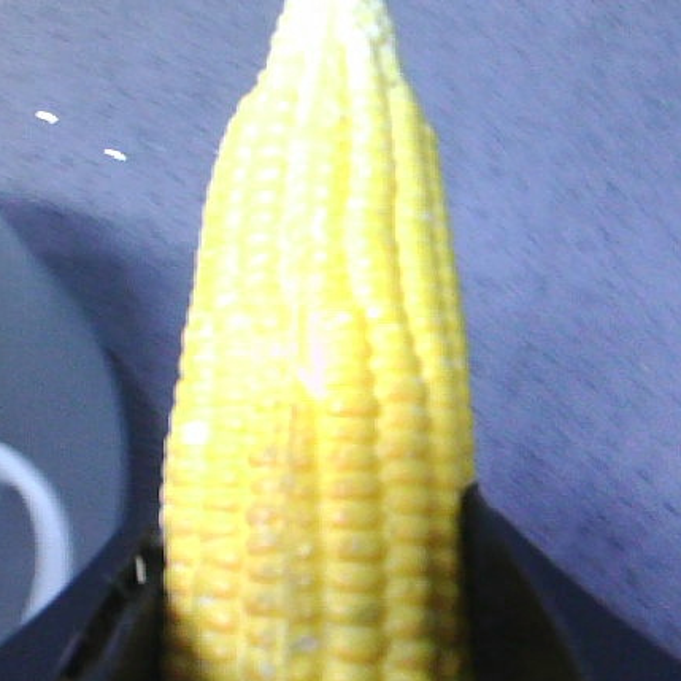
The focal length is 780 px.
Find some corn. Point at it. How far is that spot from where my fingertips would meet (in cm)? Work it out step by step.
Where the fingertips would meet: at (316, 577), depth ~ 11.7 cm
Corn: at (318, 464), depth ~ 9.0 cm
Ahead = object depth - fingertip depth = 9.0 - 11.7 = -2.7 cm
Right of the fingertips ~ 0.0 cm
Down from the fingertips ~ -2.0 cm
Straight-line distance = sqrt(ahead**2 + right**2 + down**2) = sqrt((-2.7)**2 + 0.0**2 + (-2.0)**2) = 3.4 cm
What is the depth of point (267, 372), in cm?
9.5
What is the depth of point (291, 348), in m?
0.096
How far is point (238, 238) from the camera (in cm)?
10.5
